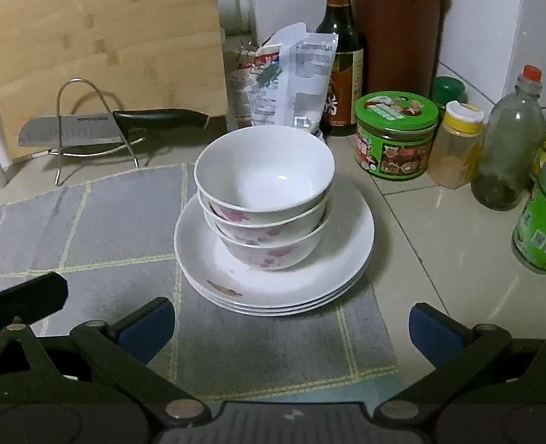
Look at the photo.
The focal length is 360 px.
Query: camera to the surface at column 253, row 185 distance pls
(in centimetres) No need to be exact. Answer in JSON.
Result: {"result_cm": 33}
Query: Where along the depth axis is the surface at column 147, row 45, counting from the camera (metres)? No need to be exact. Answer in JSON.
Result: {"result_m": 0.42}
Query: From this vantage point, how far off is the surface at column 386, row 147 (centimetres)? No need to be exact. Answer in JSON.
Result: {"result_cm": 40}
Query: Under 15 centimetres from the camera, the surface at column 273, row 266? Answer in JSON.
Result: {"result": false}
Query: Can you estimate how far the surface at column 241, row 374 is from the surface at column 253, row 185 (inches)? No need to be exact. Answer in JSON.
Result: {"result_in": 6}
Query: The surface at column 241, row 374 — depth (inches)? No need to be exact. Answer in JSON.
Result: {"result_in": 11}
